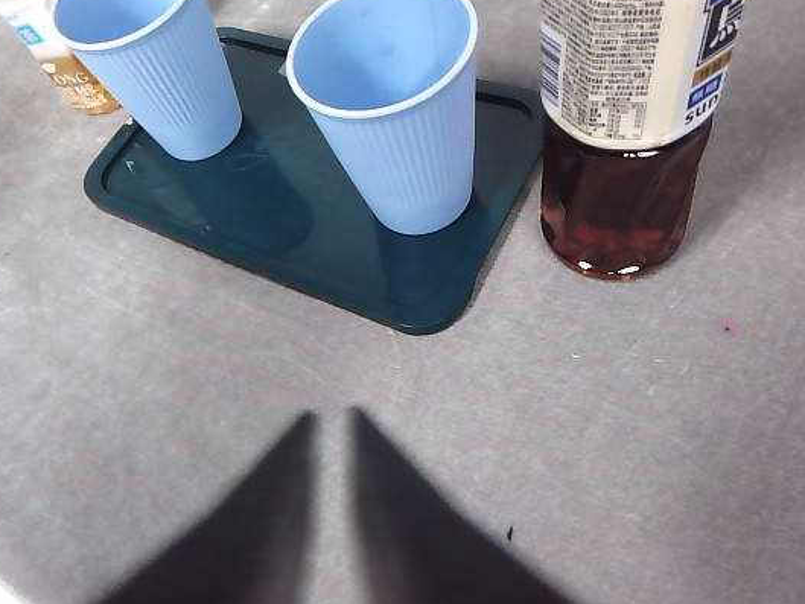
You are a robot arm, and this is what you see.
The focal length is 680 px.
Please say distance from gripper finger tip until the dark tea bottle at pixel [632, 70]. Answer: 0.152 m
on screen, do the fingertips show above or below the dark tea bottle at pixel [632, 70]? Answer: below
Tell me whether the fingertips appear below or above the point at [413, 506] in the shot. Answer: above
